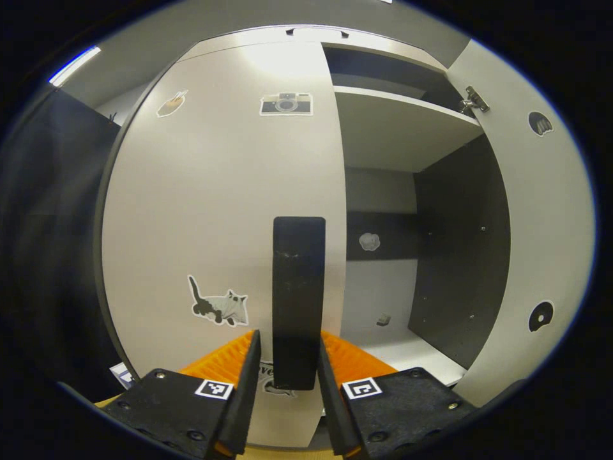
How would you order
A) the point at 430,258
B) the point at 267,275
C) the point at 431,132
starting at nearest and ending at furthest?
the point at 267,275 < the point at 431,132 < the point at 430,258

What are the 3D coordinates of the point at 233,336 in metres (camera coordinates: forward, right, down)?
(0.144, -0.060, 0.103)

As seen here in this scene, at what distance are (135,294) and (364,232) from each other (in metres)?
0.454

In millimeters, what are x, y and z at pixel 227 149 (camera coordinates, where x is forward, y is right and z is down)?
(155, -67, -79)

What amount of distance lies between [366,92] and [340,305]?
26.5cm

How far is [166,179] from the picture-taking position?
15.1 cm

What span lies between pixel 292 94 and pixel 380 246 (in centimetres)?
40.8

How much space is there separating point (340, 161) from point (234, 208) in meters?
0.094

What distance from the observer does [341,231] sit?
0.151 metres

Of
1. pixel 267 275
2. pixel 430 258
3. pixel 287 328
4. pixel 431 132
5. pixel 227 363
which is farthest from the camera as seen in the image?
pixel 430 258

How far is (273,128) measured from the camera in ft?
0.516

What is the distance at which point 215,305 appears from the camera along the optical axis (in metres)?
0.145

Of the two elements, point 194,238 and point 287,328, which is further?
point 194,238

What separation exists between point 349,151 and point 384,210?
0.186 metres

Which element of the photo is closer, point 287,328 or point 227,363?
point 227,363

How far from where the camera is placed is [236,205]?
0.495 ft

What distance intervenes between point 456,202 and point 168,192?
1.430 feet

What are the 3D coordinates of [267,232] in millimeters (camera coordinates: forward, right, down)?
(150, -29, 2)

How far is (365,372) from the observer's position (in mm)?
78

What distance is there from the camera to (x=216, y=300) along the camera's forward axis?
14.5 cm

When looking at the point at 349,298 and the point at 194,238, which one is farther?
the point at 349,298

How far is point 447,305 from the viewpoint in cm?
30.9

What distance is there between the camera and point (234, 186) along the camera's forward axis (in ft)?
0.499
